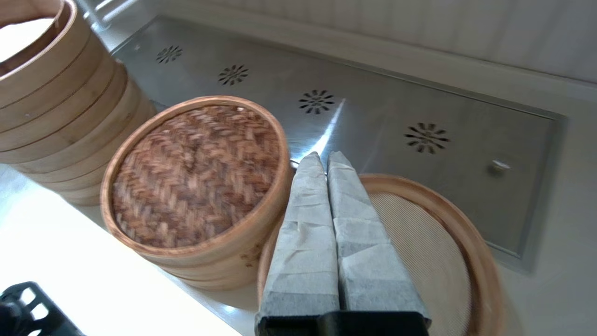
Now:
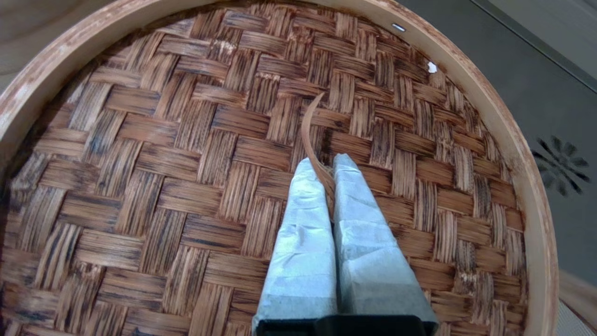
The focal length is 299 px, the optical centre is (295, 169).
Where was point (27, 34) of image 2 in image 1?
[106, 142]
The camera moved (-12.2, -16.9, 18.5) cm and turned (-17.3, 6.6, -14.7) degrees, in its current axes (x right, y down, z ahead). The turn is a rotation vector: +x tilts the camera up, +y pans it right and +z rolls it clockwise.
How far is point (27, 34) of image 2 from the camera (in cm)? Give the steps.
In image 1: (106, 142)
Lens distortion: small
With the camera's turn undone = (106, 142) rotated by (17.3, -6.6, 14.7) degrees = (58, -25)
Parallax in y = -25 − 34 = -59 px
Pixels from centre = -25 − 169 = -194 px
Depth = (focal length × move down − pixels from centre × move ahead) / parallax = (299 × (-16.9) − (-194) × 18.5) / (-59) = (-5053.1 − (-3589)) / (-59) = -1464.1 / (-59) = 24.8 cm
